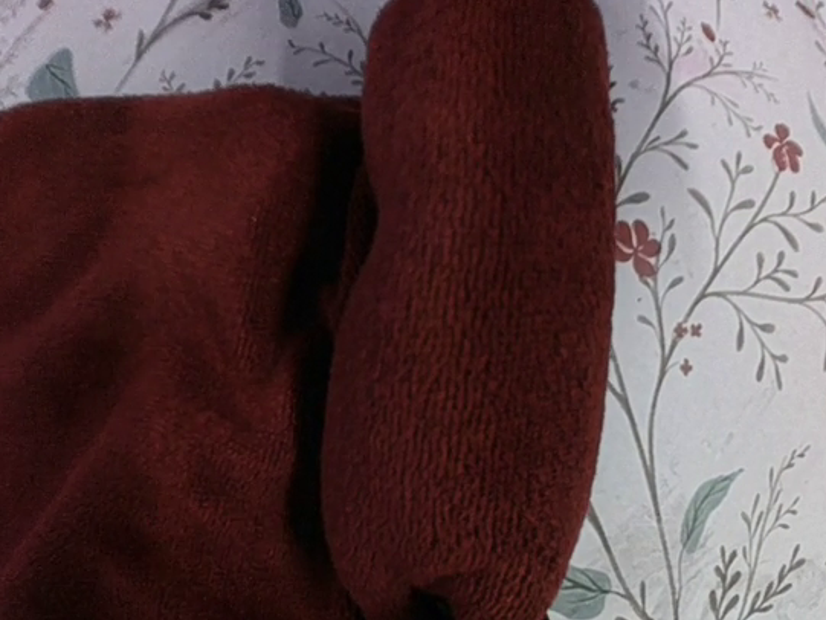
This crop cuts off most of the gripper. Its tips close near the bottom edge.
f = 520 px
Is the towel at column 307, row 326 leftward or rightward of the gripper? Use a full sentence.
The towel lies to the gripper's left.

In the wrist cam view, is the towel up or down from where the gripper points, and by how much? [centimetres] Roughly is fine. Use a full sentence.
The up/down move of the end effector in its own frame that lines it up with the towel is 5 cm up.

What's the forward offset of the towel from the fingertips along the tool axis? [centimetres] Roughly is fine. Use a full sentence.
The fingertips would come level with the towel after a forward move of 3 cm.

